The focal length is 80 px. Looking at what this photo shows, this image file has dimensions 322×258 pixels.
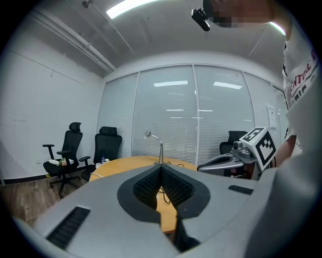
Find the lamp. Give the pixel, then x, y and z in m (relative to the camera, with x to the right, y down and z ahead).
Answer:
[161, 153], at (0.014, 0.267, 0.756)

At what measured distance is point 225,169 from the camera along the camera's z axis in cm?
11.4

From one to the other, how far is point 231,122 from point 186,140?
2.521ft

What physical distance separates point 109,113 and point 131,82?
2.708 ft

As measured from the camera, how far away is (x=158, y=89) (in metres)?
1.249

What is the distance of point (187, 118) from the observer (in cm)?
109.0

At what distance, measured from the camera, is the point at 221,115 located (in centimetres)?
95.8

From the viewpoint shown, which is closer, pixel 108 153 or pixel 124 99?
pixel 108 153

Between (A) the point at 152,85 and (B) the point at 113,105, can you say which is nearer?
(A) the point at 152,85

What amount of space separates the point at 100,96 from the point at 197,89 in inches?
91.11

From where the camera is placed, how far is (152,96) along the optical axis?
1263 mm

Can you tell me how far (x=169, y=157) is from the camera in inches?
43.20

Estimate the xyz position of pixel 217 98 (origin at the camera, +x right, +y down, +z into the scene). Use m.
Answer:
(0.893, -0.450, 0.991)

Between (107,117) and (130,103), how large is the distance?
2.272 feet

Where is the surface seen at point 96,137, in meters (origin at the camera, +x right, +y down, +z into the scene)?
(-1.202, 0.194, 1.183)

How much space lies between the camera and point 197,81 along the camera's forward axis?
3.572 ft

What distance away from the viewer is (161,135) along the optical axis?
3.833 feet
